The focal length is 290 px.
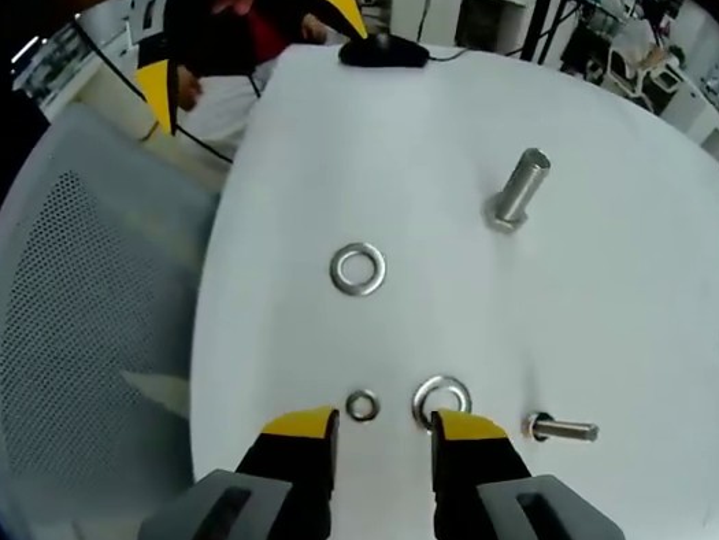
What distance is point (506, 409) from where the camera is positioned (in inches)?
5.70

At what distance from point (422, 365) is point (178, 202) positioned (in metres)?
0.215

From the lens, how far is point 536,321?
0.542 ft

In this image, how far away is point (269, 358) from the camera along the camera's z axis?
169 millimetres

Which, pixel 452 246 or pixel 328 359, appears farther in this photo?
pixel 452 246

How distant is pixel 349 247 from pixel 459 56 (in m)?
0.337

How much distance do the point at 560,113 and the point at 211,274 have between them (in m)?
0.415

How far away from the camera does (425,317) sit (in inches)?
6.79

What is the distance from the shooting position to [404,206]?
20.6 cm

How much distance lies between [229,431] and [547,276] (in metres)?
0.241

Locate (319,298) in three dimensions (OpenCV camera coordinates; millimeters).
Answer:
(-25, 18, 182)

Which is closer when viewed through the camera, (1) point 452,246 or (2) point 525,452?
(2) point 525,452

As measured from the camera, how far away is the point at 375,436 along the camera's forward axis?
0.146 metres

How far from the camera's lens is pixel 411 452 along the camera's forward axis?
0.140 meters

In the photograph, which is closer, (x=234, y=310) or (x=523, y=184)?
(x=523, y=184)

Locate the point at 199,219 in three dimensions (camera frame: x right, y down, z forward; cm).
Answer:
(-13.2, -4.2, 21.1)

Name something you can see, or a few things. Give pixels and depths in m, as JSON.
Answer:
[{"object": "small bolt", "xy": [562, 428], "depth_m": 0.105}, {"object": "small washer", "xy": [363, 405], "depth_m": 0.154}, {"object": "large upright bolt", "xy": [521, 185], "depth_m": 0.154}]

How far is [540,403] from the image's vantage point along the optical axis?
0.143 meters
